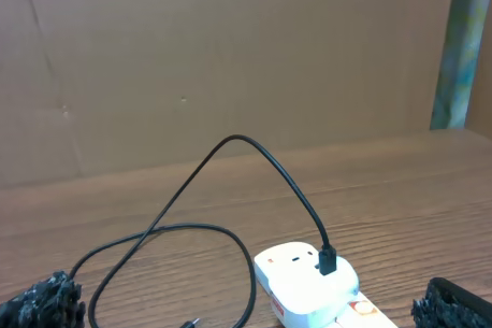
Gripper-frame vertical error to the white adapter located at (309, 295)?
1. down 12.8 cm
2. up 12.8 cm
1
Should the hand be moved left or right to match up with the white adapter located at (309, 295)?
1. right
2. left
1
What is the forward (approach-axis) distance from the jaw tips to the white adapter located at (309, 295)?
1. 12.9 cm
2. 26.9 cm
1
